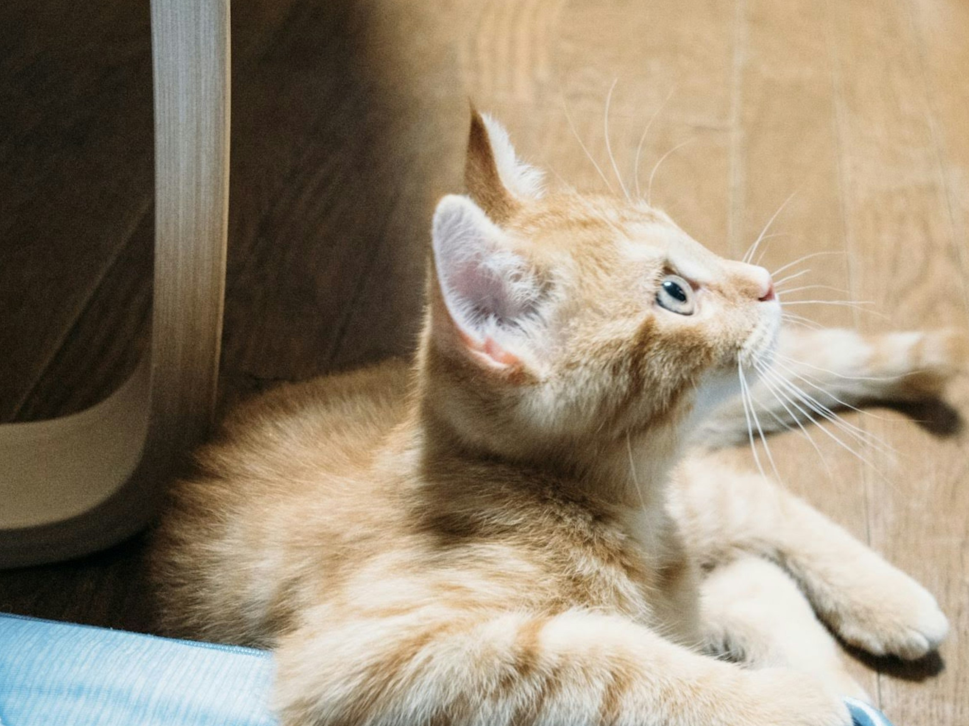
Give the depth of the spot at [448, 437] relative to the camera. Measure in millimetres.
Roughly 401 mm
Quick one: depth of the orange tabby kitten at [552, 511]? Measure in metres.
Roughly 0.400 m
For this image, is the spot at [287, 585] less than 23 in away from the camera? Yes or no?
Yes
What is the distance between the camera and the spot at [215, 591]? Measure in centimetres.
Roughly 41.2 cm
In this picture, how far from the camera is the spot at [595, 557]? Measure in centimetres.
Roughly 40.5 cm
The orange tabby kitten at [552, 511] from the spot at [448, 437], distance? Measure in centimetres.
Roughly 3.7 cm
